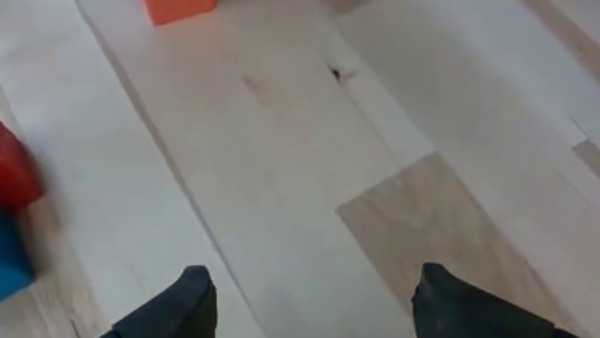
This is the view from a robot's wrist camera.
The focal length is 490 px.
I want to know how far the point at (294, 164) is from the camera. [centimeters]
18.4 cm

Along the viewing direction, how far away is the point at (388, 223)? [centimeters]
17.5 cm

Distance of the point at (556, 21) from camera < 10 cm? Write 1 for yes and 0 for no.
0

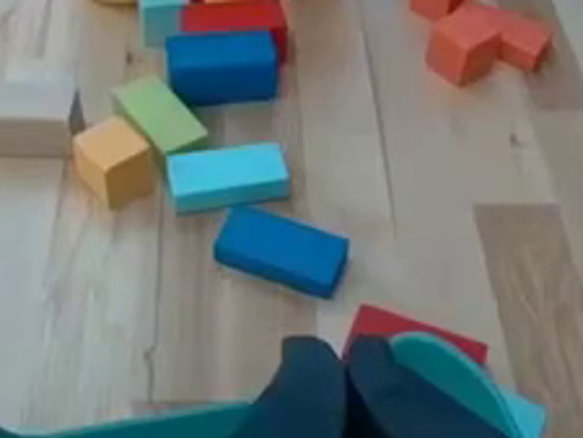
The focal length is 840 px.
I want to know how far the point at (498, 187) is from the camera. [centimeters]
45.9 cm

Along the viewing direction, how far away is the point at (491, 392)? [centimeters]
29.2 cm

Distance of the point at (34, 81) from camera < 70 cm? Write 1 for yes and 0 for no.
1

